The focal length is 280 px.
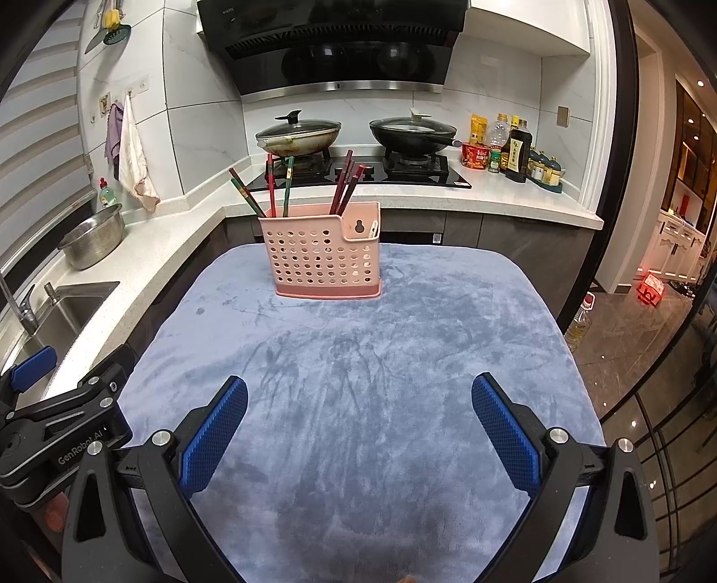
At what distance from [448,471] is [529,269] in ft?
2.916

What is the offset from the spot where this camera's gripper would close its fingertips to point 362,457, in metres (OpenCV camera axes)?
(0.001, 0.131, 0.137)

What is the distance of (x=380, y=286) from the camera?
48.1 cm

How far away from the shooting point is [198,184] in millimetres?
805

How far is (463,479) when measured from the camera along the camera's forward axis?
0.768ft

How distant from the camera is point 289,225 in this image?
1.319 ft

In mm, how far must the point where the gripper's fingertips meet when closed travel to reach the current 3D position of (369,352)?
250

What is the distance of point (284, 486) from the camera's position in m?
0.239

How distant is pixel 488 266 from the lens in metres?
0.540

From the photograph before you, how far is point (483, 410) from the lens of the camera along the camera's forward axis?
9.3 centimetres

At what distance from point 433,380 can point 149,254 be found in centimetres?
69.8

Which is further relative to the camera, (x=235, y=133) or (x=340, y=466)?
(x=235, y=133)

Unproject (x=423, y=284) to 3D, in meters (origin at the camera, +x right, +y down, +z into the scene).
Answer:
(0.113, -0.029, 0.487)

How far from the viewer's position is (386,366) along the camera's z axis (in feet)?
1.173

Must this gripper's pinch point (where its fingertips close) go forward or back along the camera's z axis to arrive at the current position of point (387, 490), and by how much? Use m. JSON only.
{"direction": "forward", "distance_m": 0.106}

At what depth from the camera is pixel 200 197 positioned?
80.7 centimetres

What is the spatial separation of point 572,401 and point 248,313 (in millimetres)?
523

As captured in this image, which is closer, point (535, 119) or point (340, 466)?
point (340, 466)

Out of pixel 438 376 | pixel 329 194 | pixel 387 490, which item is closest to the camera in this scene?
pixel 387 490

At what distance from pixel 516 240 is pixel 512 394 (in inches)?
27.41

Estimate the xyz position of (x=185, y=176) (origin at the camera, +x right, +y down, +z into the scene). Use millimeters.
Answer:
(-582, -415, 724)

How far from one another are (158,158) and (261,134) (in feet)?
1.296

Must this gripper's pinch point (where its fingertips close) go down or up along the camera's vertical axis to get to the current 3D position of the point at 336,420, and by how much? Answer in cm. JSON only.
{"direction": "down", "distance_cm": 10.2}

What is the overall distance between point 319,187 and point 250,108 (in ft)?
2.406

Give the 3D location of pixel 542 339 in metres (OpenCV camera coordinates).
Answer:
(0.288, 0.060, 0.368)

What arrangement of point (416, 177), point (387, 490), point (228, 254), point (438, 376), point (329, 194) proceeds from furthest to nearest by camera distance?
point (416, 177)
point (329, 194)
point (228, 254)
point (438, 376)
point (387, 490)

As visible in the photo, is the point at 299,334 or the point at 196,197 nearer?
the point at 299,334
